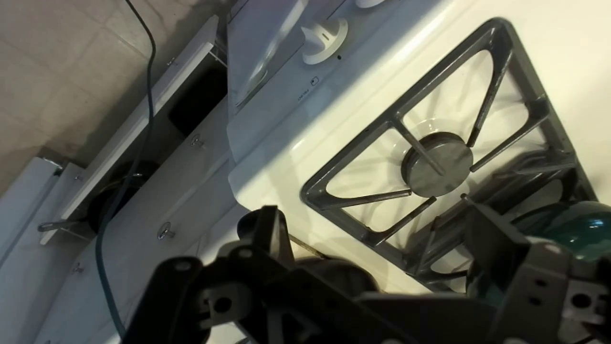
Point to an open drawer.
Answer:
(142, 114)

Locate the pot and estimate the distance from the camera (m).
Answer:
(341, 274), 0.432 m

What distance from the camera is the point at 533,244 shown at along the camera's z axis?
12.0 cm

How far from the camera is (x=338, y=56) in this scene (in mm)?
348

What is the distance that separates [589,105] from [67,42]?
1.310 m

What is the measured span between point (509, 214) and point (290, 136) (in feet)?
1.033

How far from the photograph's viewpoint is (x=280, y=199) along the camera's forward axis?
383 mm

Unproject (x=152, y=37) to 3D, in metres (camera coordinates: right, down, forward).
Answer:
(-0.479, -0.421, 1.078)

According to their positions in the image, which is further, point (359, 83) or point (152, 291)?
point (359, 83)

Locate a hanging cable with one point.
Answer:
(150, 95)

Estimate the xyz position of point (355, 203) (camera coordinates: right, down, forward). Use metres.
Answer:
(0.050, 0.031, 0.371)

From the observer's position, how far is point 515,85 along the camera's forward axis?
365 mm

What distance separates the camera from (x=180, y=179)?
701 mm

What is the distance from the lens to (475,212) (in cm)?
15.0

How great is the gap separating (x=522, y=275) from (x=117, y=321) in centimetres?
51.0

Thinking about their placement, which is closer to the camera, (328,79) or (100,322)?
(328,79)

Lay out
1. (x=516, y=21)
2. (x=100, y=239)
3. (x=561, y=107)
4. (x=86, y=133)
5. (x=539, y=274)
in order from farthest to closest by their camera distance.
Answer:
(x=86, y=133)
(x=100, y=239)
(x=561, y=107)
(x=516, y=21)
(x=539, y=274)

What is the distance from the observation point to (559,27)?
1.080 ft

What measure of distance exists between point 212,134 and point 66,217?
1.848ft

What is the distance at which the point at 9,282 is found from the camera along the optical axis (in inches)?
34.44
